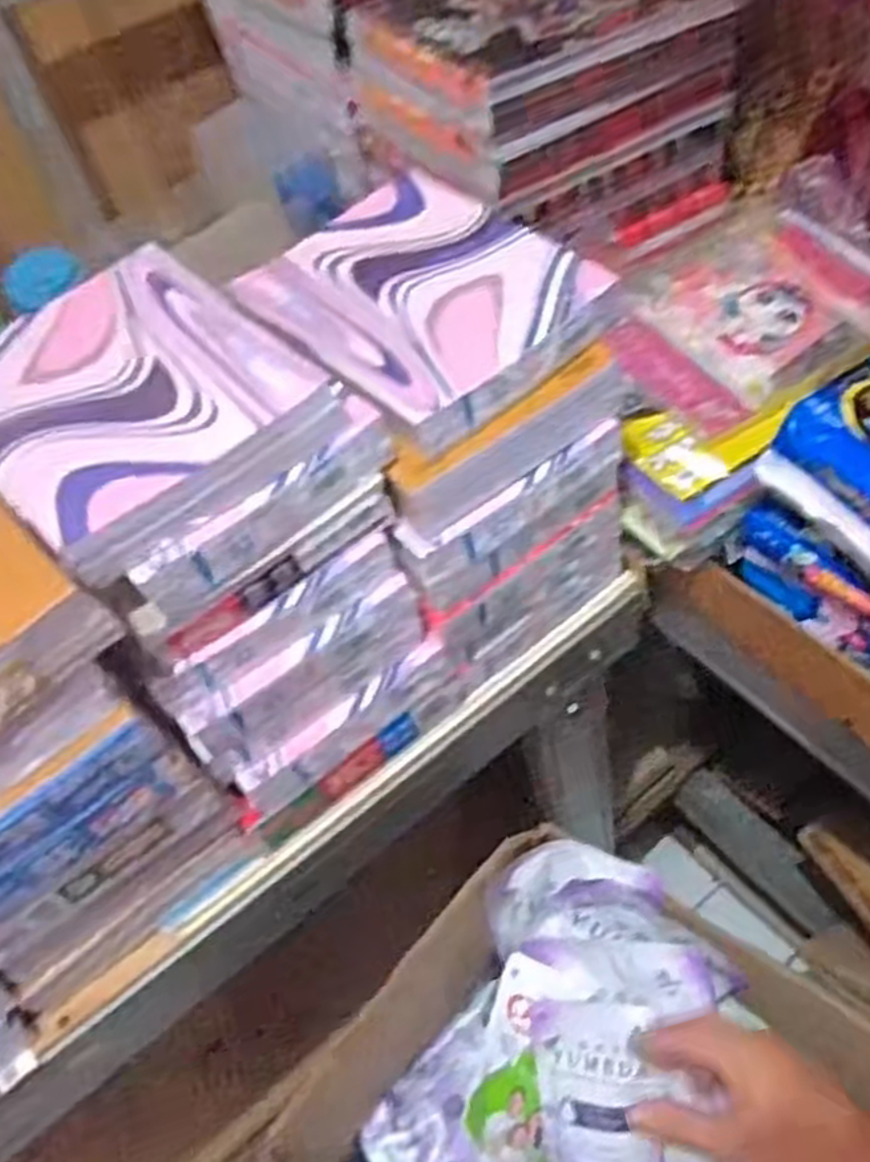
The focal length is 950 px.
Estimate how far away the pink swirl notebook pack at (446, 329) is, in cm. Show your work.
Opposite edges: (230, 292), (614, 277)
Real span ≈ 24.3 cm
Apparent span = sqrt((614 - 230)^2 + (292 - 277)^2) = 384 px
Distance from the camera = focal length * real span / apparent span = 950 * 24.3 / 384 = 60.1 cm
